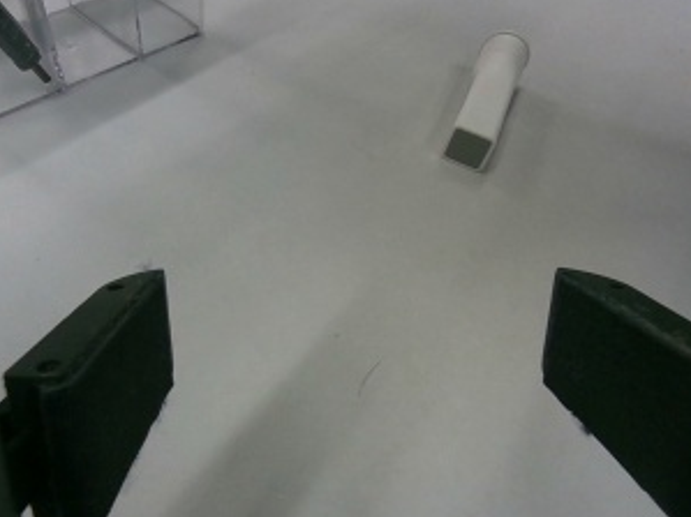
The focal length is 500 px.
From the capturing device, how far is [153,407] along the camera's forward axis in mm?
86

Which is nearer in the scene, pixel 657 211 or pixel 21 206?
pixel 21 206

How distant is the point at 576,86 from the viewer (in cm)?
30.5

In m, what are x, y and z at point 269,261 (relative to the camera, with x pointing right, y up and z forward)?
(-0.028, -0.001, 0.182)

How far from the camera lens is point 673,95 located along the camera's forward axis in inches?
12.64

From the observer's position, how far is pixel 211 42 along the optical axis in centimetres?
25.8

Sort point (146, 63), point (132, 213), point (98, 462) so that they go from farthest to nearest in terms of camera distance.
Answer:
point (146, 63), point (132, 213), point (98, 462)

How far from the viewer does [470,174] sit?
23.5cm

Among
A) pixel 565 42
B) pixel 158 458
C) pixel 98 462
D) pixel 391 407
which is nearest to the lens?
pixel 98 462

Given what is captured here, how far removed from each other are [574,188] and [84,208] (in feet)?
0.706

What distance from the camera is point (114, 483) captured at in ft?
0.234

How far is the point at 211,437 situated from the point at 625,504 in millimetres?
126

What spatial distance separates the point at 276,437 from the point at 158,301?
7.3cm

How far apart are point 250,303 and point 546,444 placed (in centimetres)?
10.6

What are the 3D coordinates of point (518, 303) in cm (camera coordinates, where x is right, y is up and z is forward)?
(6.6, -1.7, 19.4)

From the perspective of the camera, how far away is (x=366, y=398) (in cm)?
15.8

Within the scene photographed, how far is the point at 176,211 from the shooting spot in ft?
0.616

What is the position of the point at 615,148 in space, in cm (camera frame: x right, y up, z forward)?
(14.2, 5.8, 27.2)

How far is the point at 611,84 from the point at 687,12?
0.168m

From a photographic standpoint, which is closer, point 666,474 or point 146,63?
point 666,474

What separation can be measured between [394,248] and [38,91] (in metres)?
0.162

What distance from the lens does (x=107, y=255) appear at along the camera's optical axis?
0.170 metres
